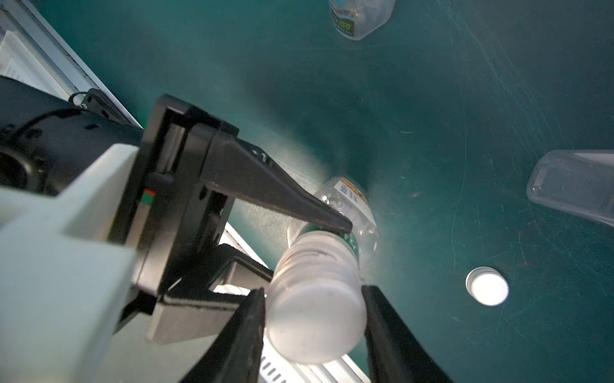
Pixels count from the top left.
- Length of the straight line joining the spot at pixel (521, 293) and the spot at pixel (344, 145)? Give it in m.
- Close to 0.271 m.
- Depth of the spot at pixel (61, 59) from the viewer? Give it in m.
- Approximately 0.343 m.
- Compute the norm of the vector from the spot at pixel (484, 177) to the spot at pixel (61, 59). Give it in m.
- It's about 0.637 m.
- What's the camera depth reading for the spot at pixel (521, 293)? Give it in m.
- 0.258 m from the camera.
- Find the real distance, not the image one, between the spot at pixel (535, 42) and the spot at pixel (221, 271). Give it in m.
- Estimated: 0.366 m.
- Seen from the camera, which is farther off, the spot at pixel (308, 97) or the spot at pixel (221, 271)?
- The spot at pixel (308, 97) is the more distant one.
- Check: the spot at pixel (535, 42) nearer than 0.1 m to camera? (Y/N)
- N.
